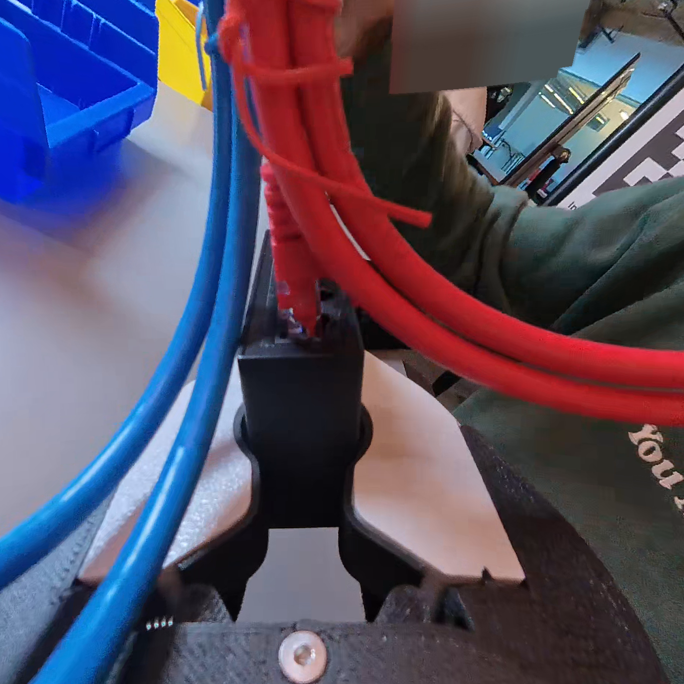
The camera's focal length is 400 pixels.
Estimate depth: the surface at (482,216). 41.2 centimeters
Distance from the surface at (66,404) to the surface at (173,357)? 15.6 centimeters
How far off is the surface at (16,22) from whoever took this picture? 34.8 centimeters
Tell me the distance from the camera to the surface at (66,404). 18.5 centimeters
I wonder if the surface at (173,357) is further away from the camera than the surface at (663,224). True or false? False
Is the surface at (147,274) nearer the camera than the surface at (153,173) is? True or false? True
